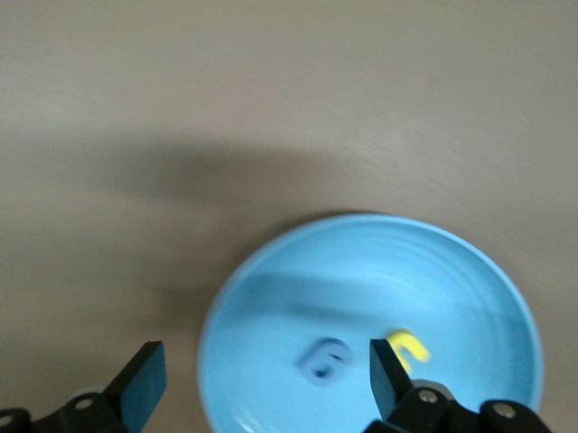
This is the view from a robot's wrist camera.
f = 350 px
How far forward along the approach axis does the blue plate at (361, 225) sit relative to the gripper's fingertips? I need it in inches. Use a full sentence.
Along the tool axis, the blue plate at (361, 225) sits beyond the tool tip by 1.5in.
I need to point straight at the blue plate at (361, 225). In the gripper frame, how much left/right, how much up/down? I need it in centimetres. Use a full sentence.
The sideways and vertical offset from the gripper's axis to the blue plate at (361, 225) is 5.1cm right and 5.2cm up.
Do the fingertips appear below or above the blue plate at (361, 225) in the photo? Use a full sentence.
The fingertips appear below the blue plate at (361, 225) in the photo.
